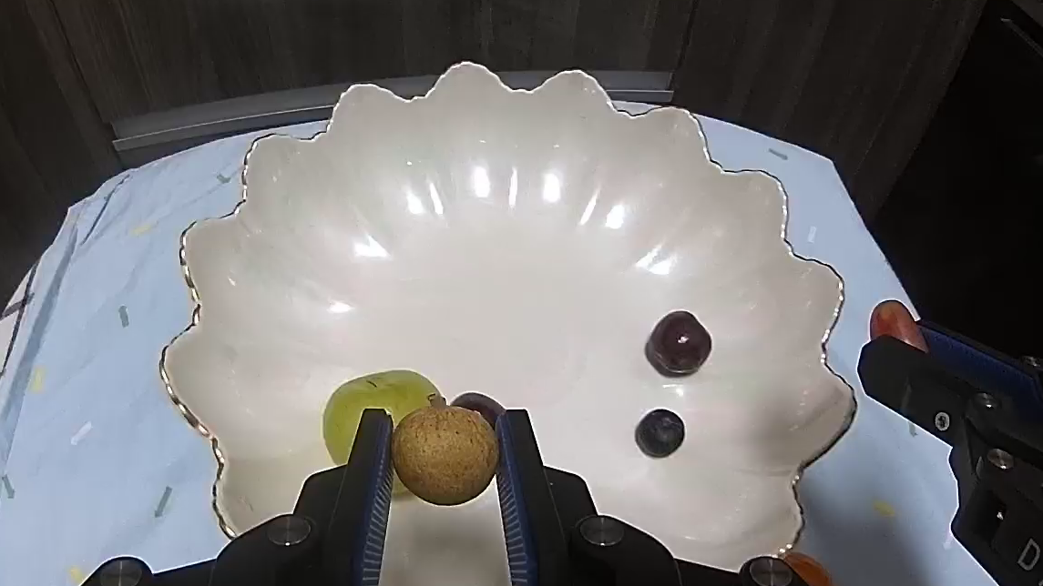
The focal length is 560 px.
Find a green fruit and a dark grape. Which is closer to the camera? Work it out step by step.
Green fruit: at (396, 390), depth ≈ 19.9 cm
Dark grape: at (679, 341), depth ≈ 23.7 cm
Depths: 19.9 < 23.7
Closer: green fruit
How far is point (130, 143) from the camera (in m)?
0.494
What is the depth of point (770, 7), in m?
0.439
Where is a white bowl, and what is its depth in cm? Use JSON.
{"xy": [477, 235], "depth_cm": 30.0}
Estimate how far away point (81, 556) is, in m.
0.193
